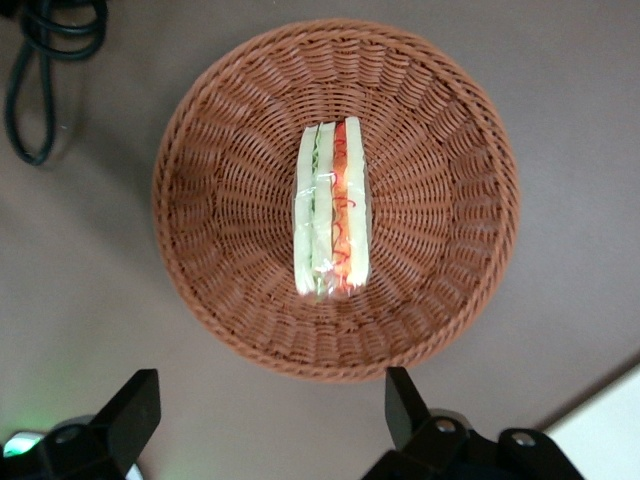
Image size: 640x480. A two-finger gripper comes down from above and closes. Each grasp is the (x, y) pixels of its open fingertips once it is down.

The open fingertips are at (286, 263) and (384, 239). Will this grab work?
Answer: Yes

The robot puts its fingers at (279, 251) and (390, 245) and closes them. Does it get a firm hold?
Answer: Yes

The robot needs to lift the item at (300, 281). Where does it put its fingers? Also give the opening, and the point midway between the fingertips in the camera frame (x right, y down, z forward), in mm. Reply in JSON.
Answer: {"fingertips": [[283, 229], [378, 207]], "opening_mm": 68, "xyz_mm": [5, -19, 273]}

